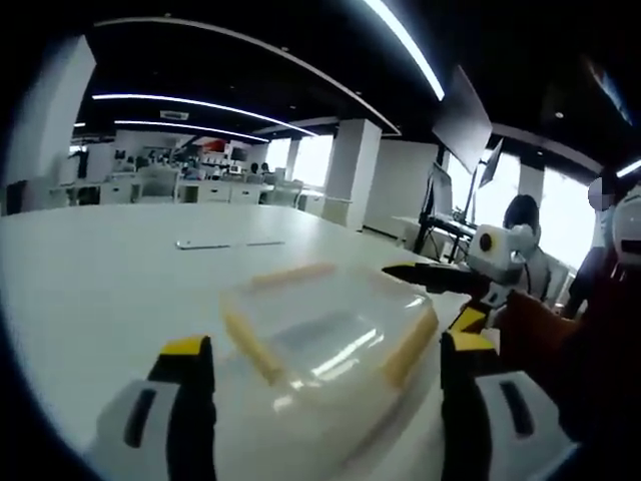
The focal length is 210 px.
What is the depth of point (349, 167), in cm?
461.1
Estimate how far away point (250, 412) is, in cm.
12.5
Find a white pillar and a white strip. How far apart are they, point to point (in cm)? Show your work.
White pillar: at (355, 152), depth ≈ 448.7 cm
White strip: at (245, 135), depth ≈ 583.0 cm
Offset across the image ≈ 348.5 cm
Depth offset = 583.0 - 448.7 = 134.3 cm
Total distance = √(offset across the image² + depth offset²) = √(348.5² + 134.3²) = 373.5 cm
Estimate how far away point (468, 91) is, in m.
0.61
